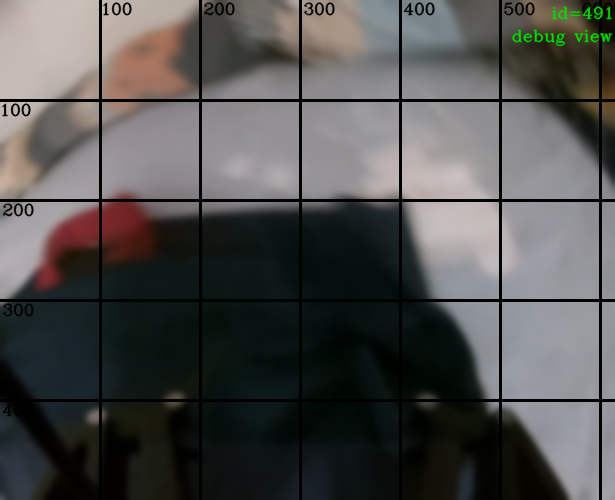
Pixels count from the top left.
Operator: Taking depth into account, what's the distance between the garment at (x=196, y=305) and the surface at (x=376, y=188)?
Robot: 13.6 centimetres
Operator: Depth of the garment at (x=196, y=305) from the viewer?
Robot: 14.9 centimetres
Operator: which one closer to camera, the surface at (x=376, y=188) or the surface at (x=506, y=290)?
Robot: the surface at (x=506, y=290)
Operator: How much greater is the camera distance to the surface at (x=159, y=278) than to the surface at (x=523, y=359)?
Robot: 5.5 centimetres
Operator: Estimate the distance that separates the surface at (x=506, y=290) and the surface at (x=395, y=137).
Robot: 14.5 centimetres
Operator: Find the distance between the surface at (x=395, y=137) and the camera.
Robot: 20.8 centimetres
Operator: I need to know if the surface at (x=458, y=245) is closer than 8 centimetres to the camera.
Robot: no
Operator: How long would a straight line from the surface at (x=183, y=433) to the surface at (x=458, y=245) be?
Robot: 16.2 centimetres
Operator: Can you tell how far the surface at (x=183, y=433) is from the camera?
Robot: 6.1 centimetres
